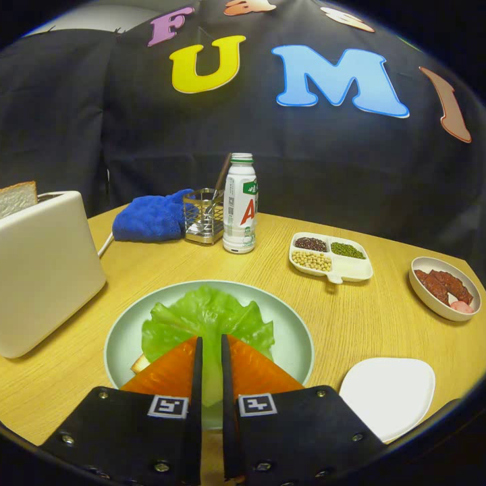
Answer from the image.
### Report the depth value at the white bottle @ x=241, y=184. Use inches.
Roughly 13.8 inches

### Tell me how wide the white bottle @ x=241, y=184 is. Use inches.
Roughly 2.3 inches

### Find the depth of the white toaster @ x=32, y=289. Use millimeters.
Roughly 173 millimeters

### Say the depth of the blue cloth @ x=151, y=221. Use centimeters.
Roughly 43.3 centimeters

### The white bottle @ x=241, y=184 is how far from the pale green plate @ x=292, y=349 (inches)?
Roughly 11.5 inches

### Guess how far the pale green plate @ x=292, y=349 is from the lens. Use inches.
Roughly 7.5 inches

